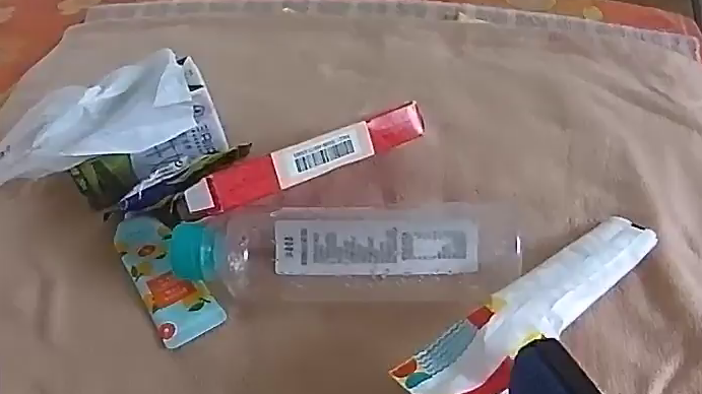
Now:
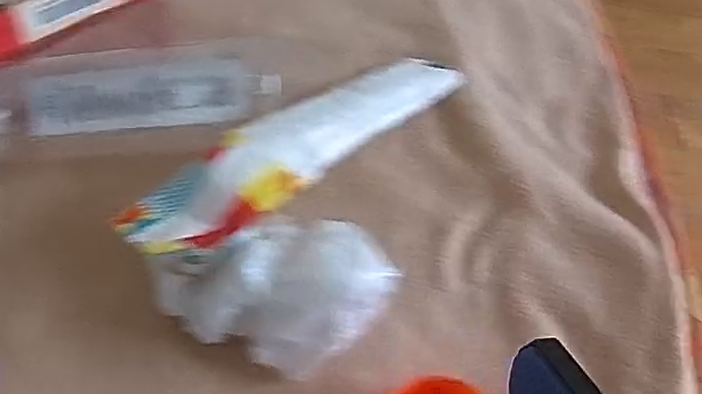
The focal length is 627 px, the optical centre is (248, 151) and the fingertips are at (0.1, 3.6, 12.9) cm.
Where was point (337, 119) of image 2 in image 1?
[574, 283]
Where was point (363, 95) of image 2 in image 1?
[587, 258]
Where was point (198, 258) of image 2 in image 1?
out of view
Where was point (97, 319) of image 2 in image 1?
out of view
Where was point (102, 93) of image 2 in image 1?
[344, 240]
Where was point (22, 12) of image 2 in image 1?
[280, 160]
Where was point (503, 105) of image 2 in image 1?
[691, 262]
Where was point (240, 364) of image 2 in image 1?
out of view
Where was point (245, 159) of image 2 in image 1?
[509, 323]
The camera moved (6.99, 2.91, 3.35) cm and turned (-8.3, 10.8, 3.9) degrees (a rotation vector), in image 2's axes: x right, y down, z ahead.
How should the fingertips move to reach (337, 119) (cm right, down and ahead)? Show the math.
Same point in image 1: (574, 283)
Lens distortion: too large to triangulate
Depth ≈ 27.3 cm
Right of the camera = (x − centre x) × depth ÷ focal length = (337 − 248) × 27.3 ÷ 627 = 3.9 cm
Down from the camera = (y − centre y) × depth ÷ focal length = (119 − 151) × 27.3 ÷ 627 = -1.4 cm
Offset = (right, down, depth) − fingertips = (3.9, -1.4, 27.3) − (0.1, 3.6, 12.9) = (3.8, -5.0, 14.4) cm
Between the fingers? no
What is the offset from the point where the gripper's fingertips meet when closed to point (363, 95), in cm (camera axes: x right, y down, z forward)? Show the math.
Same point in image 1: (587, 258)
Lens distortion: too large to triangulate
Depth ≈ 29.4 cm
Right of the camera = (x − centre x) × depth ÷ focal length = (363 − 248) × 29.4 ÷ 627 = 5.4 cm
Down from the camera = (y − centre y) × depth ÷ focal length = (95 − 151) × 29.4 ÷ 627 = -2.6 cm
Offset = (right, down, depth) − fingertips = (5.4, -2.6, 29.4) − (0.1, 3.6, 12.9) = (5.3, -6.2, 16.5) cm
Between the fingers? no
